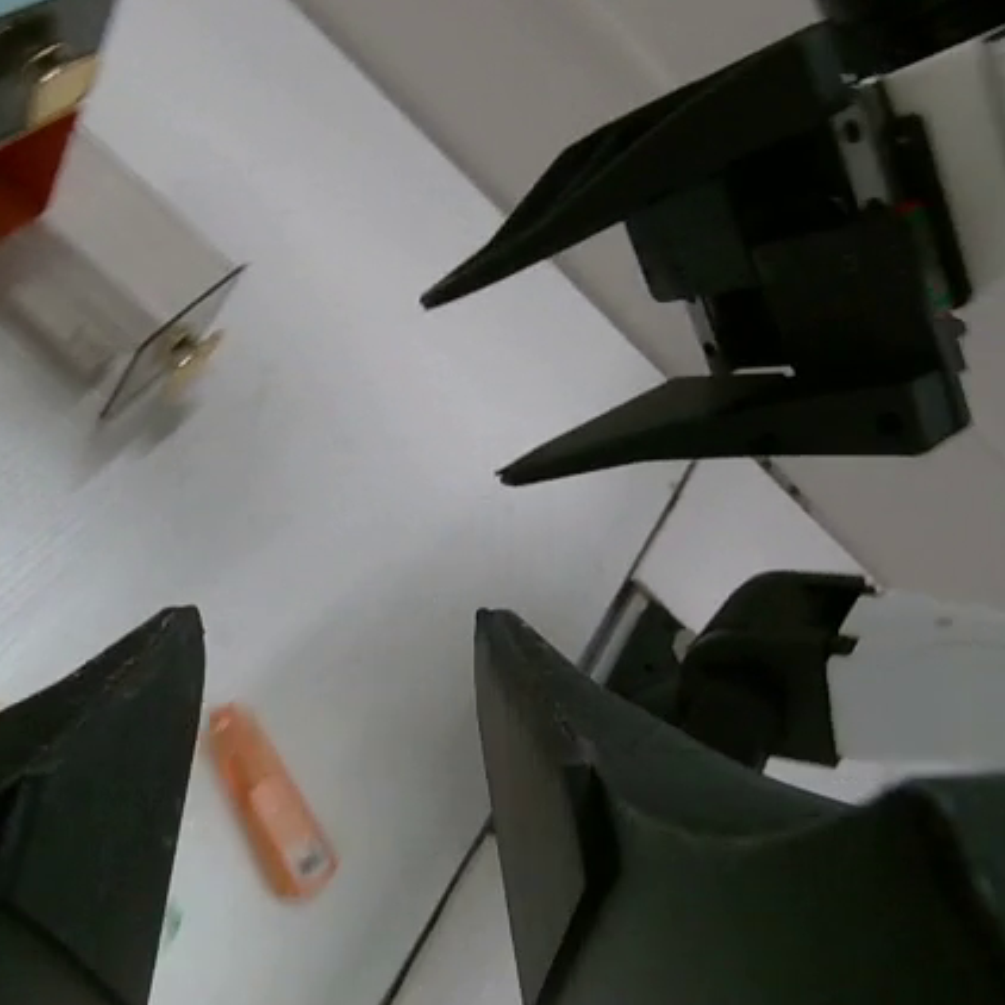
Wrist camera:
If a vertical line swept across the image from left to right, which would it hit last: the bottle near x=296, y=856 or the gold handle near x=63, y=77?
A: the bottle
B: the gold handle
=> A
Dragging the mouse pointer from the gold handle to the bottle near x=296, y=856 in this image, which way would it move, left or right?
A: left
B: right
=> B
To look directly at the orange case near x=10, y=179, should a person facing the camera head-on turn left or right?
A: left
B: right
=> B
Panning which way, right or left, would be sensible if you want the orange case near x=10, y=179 centred in the shot?
A: left
B: right
=> A
